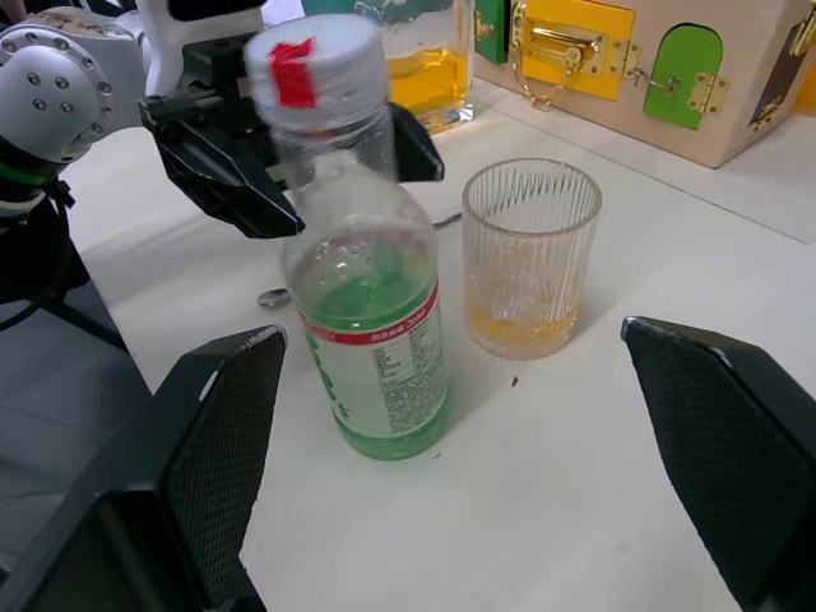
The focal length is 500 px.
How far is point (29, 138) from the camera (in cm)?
25.5
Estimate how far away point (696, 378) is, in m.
0.078
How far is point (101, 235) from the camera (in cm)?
41.7
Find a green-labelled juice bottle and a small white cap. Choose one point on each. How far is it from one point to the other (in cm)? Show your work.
Green-labelled juice bottle: pixel (361, 264), depth ≈ 17.6 cm
Small white cap: pixel (315, 69), depth ≈ 13.2 cm
Gap in the image plane ≈ 4.9 cm
Depth gap = 17.6 - 13.2 = 4.4 cm
Straight-line distance = √(gap in the image plane² + depth gap²) = √(4.9² + 4.4²) = 6.6 cm
